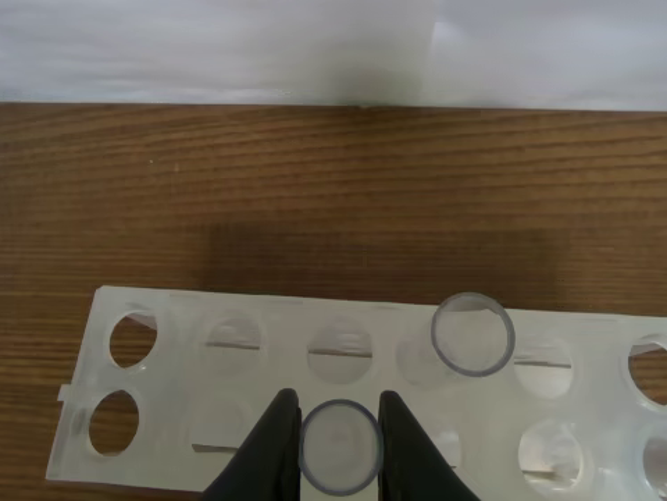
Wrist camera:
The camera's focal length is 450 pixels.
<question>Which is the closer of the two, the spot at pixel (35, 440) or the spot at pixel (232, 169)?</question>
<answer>The spot at pixel (35, 440).</answer>
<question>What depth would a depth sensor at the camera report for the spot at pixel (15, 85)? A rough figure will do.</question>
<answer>28 cm.</answer>
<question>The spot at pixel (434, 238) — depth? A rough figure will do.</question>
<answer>24 cm.</answer>
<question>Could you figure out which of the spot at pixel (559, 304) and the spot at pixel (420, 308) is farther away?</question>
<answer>The spot at pixel (559, 304).</answer>
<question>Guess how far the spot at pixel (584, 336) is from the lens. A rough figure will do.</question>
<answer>12 cm.</answer>
